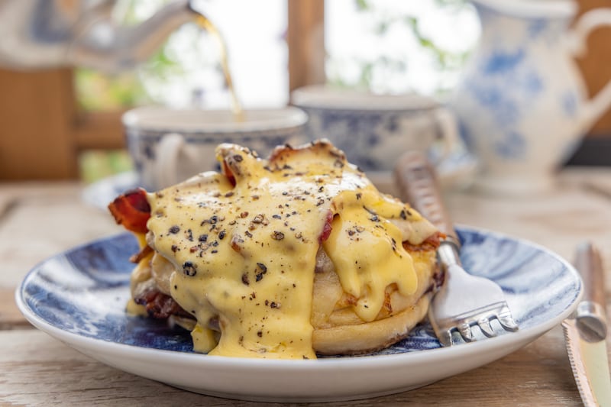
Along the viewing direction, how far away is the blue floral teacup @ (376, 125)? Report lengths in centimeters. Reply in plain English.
The blue floral teacup @ (376, 125) lies at roughly 64.1 cm from the camera.
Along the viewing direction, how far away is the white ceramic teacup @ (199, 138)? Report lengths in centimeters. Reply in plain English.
The white ceramic teacup @ (199, 138) lies at roughly 54.6 cm from the camera.
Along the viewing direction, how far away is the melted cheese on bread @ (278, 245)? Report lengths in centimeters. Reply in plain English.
The melted cheese on bread @ (278, 245) lies at roughly 34.9 cm from the camera.
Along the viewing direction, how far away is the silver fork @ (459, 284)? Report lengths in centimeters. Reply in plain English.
The silver fork @ (459, 284) lies at roughly 39.3 cm from the camera.
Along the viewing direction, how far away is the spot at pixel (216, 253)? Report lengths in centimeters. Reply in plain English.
The spot at pixel (216, 253) lies at roughly 35.0 cm from the camera.
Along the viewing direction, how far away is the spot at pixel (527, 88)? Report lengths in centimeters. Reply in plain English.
The spot at pixel (527, 88) lies at roughly 67.2 cm from the camera.
